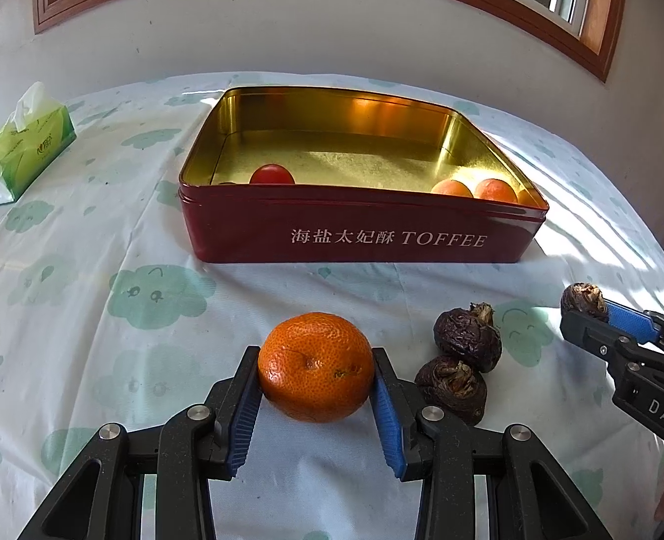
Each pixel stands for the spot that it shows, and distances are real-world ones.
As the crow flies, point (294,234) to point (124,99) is 45.0 cm.
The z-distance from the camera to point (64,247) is 15.4 cm.
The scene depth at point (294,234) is 15.7 cm.
